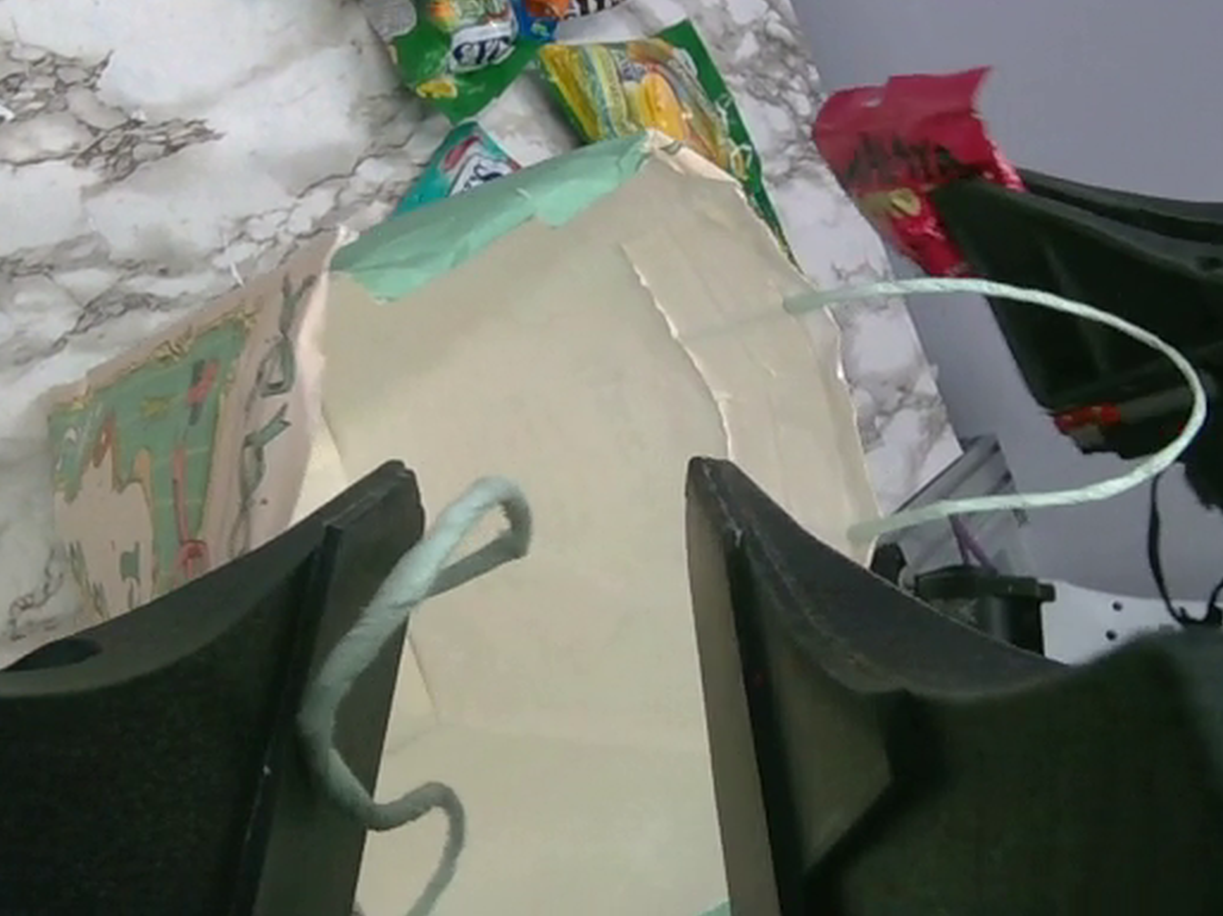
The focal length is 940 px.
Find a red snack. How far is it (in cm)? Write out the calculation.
Position in the image: (907, 136)
Endpoints: (893, 78), (951, 275)
Apparent span = √((951 - 893)² + (275 - 78)²) = 205 px
Real span ≈ 6.8 cm
Depth = focal length · real span / apparent span = 940 · 6.8 / 205 = 31.2 cm
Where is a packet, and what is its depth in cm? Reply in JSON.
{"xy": [441, 15], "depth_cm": 47.7}
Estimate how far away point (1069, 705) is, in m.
0.039
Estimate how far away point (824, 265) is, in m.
0.756
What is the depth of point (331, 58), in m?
0.500
